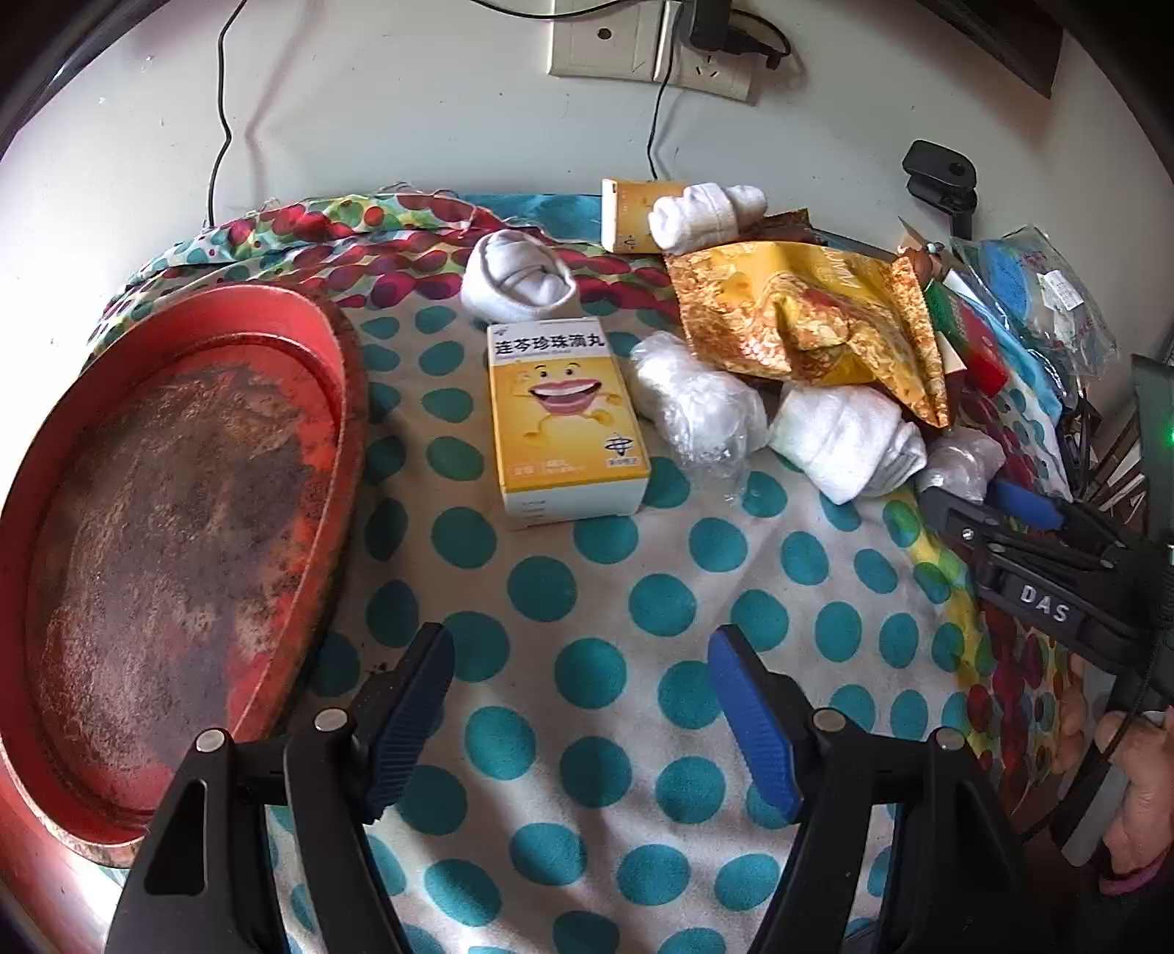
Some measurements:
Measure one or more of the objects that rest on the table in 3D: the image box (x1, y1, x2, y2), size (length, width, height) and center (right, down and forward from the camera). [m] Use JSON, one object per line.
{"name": "yellow medicine box", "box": [487, 318, 649, 525], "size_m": [0.085, 0.050, 0.029], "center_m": [-0.012, -0.024, 0.179]}

